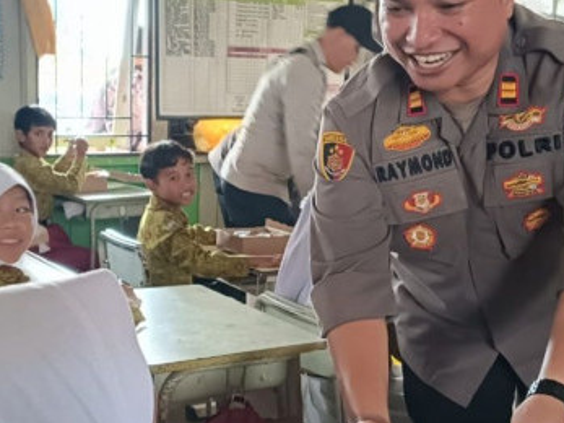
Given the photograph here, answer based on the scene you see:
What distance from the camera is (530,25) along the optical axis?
1.49m

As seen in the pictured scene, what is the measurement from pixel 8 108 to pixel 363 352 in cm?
412

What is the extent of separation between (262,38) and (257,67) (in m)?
0.19

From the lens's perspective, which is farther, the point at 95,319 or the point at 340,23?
the point at 340,23

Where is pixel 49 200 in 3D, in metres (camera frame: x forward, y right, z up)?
(4.86, -1.23, 0.06)

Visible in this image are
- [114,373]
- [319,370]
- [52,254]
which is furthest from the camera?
[52,254]

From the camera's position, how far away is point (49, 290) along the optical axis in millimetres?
996

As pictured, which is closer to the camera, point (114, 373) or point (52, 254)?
point (114, 373)

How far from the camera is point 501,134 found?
4.86 feet

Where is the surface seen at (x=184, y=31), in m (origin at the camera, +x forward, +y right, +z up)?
(5.58, -0.59, 1.08)

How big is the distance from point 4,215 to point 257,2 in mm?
3456

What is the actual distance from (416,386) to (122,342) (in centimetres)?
84

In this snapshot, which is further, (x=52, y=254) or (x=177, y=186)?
(x=52, y=254)

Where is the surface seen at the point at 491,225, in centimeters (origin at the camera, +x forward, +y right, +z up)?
(153, 35, -2)

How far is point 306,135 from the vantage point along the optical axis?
13.2 ft

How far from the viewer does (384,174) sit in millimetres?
1517

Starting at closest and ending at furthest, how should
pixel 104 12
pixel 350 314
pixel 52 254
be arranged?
pixel 350 314
pixel 52 254
pixel 104 12

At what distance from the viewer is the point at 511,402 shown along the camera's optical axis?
1.61 meters

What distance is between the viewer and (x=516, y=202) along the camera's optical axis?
150cm

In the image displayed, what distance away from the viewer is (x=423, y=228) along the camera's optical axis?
1557mm

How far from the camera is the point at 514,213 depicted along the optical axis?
151 centimetres

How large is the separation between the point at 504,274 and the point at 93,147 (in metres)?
4.25

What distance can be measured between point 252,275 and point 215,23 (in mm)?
2560
